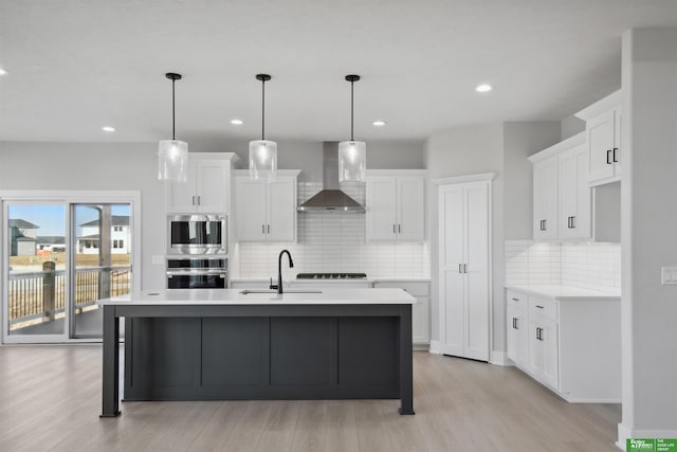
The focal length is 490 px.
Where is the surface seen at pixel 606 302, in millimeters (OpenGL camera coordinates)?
(2299, -653, -4164)

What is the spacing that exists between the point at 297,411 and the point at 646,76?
3.51 metres

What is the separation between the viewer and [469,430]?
140 inches

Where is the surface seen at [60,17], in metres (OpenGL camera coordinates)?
(-1.74, 1.31, -3.05)

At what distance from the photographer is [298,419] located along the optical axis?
3.75 meters

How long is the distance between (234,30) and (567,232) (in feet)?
11.4

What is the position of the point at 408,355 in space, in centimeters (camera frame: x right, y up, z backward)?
(56, -103, -388)

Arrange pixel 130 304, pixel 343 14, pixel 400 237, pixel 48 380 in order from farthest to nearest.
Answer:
1. pixel 400 237
2. pixel 48 380
3. pixel 130 304
4. pixel 343 14

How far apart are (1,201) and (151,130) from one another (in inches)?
97.2

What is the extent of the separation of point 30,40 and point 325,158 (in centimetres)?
393

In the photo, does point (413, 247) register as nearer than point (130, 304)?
No

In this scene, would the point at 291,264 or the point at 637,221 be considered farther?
the point at 291,264

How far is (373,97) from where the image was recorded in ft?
15.7

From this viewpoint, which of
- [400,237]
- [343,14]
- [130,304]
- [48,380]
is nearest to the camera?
[343,14]

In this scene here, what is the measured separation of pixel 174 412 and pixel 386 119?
12.2 feet

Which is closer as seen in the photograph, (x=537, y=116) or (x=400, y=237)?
(x=537, y=116)

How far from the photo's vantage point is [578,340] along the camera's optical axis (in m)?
4.16

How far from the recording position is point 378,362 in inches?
165

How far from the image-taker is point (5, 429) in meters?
3.60

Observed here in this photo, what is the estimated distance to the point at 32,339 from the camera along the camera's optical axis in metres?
6.55

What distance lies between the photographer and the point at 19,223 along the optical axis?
6.66m

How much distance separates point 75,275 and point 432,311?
483cm

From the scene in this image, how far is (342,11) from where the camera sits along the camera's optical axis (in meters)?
2.99
